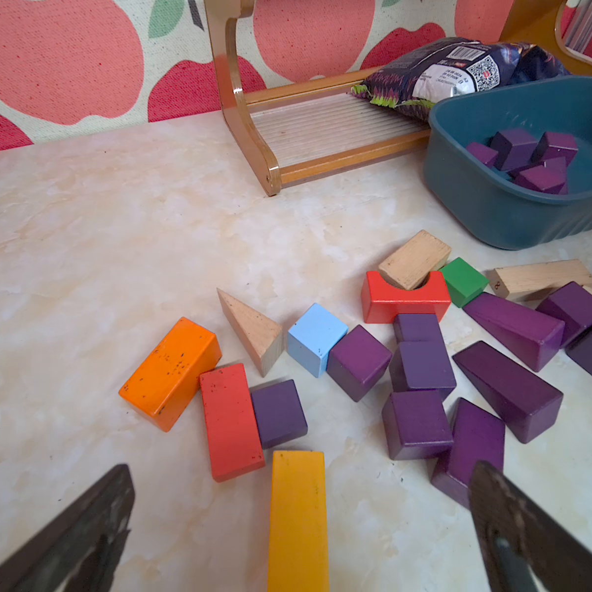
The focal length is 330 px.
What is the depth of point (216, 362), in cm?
23.4
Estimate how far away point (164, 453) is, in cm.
20.3
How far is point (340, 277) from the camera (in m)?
0.285
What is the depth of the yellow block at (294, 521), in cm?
17.1
